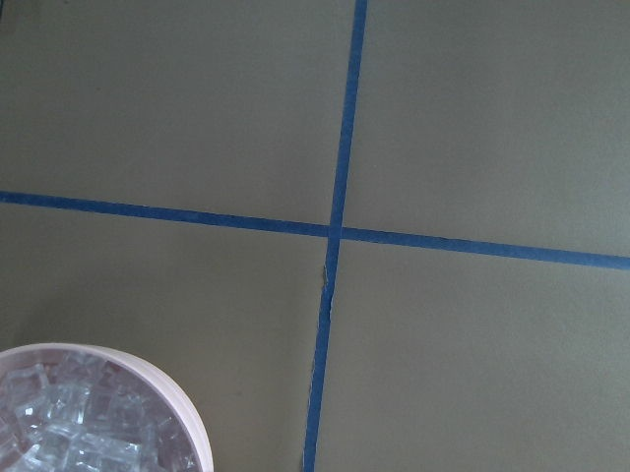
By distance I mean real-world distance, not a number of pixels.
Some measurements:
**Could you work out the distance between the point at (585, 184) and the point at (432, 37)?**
I get 0.173 m.

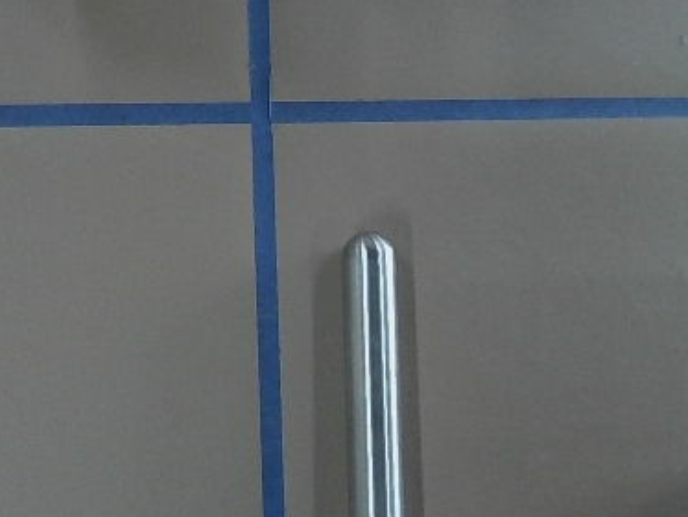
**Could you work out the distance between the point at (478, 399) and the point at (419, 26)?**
I get 0.176 m.

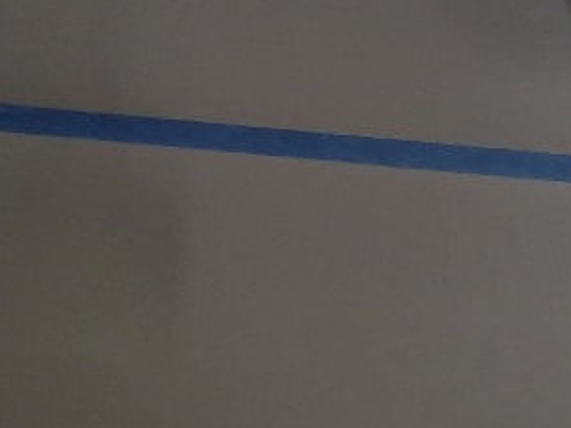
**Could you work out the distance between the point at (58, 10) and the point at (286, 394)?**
I get 0.159 m.

